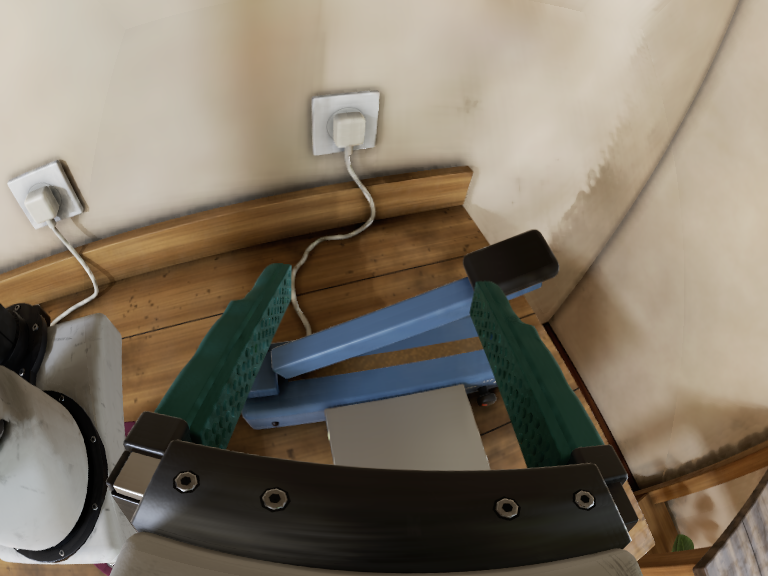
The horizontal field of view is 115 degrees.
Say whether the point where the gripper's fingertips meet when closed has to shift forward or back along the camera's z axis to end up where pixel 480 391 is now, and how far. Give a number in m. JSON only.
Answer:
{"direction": "forward", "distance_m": 0.223}

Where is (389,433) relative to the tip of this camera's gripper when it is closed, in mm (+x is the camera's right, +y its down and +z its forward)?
(5, 133, 165)

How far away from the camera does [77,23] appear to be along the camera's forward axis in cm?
22.0

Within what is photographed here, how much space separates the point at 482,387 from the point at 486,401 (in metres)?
0.018

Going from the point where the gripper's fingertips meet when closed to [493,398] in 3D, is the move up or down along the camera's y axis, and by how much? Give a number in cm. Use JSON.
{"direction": "down", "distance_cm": 11.6}

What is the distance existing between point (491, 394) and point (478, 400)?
0.015m

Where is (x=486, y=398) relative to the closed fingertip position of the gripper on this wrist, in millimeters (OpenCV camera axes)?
(108, 115, 211)

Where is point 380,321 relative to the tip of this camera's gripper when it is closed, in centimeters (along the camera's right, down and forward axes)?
(-0.2, 2.7, 14.3)

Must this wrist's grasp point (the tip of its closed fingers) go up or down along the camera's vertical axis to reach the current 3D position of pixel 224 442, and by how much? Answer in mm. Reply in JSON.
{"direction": "down", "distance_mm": 39}

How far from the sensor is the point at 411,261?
0.530 metres

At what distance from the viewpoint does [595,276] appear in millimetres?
1110

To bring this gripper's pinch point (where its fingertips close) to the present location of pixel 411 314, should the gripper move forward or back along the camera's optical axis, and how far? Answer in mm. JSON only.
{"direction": "forward", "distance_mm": 137}

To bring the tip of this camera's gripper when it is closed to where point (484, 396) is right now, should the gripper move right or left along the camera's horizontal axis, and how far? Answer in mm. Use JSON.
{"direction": "right", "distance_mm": 106}

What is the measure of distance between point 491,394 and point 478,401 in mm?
16

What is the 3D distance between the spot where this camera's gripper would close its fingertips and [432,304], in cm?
14.1

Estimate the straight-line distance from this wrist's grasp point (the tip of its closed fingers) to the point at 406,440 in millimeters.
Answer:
214

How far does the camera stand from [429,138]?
51.6 centimetres

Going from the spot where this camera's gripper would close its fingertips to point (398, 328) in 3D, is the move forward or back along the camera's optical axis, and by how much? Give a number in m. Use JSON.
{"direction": "forward", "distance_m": 0.137}

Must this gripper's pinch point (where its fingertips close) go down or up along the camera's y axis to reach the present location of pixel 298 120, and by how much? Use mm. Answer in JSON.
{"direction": "up", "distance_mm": 203}

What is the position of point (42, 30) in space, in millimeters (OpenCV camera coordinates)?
(-332, -251, 202)
